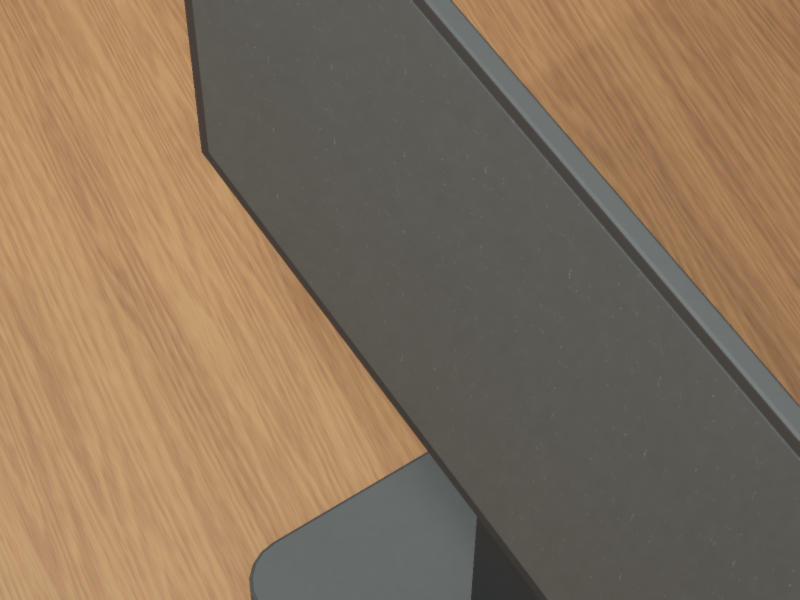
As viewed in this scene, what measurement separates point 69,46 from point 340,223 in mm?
401

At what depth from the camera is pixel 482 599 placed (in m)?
1.157

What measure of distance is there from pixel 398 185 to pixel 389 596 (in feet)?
1.023

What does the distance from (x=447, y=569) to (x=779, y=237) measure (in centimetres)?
27.8

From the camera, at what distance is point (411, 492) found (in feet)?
3.964

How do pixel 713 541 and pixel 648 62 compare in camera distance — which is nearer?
pixel 713 541

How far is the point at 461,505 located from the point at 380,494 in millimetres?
42

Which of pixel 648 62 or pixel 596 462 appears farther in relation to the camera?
pixel 648 62

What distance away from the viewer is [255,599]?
3.863 ft

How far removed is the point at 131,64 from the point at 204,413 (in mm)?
236

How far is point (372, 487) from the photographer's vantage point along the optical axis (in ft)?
3.968

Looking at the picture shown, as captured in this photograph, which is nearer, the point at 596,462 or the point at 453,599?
the point at 596,462

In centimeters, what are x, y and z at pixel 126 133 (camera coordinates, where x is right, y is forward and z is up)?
(-15.5, 133.8, 9.4)

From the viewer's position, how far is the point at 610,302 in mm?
802

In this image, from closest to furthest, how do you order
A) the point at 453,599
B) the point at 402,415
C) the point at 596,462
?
the point at 596,462
the point at 402,415
the point at 453,599

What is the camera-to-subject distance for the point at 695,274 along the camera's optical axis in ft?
4.233

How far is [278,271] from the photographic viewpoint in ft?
4.232

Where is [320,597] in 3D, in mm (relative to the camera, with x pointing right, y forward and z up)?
(-40, 1177, -149)

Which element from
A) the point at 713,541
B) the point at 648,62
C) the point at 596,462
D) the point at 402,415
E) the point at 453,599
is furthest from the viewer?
the point at 648,62

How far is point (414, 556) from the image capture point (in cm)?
118.9

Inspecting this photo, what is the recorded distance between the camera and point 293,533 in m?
1.196

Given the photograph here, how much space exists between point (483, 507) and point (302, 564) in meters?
0.170

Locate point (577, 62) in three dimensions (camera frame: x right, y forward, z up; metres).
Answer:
(0.103, 1.366, 0.138)
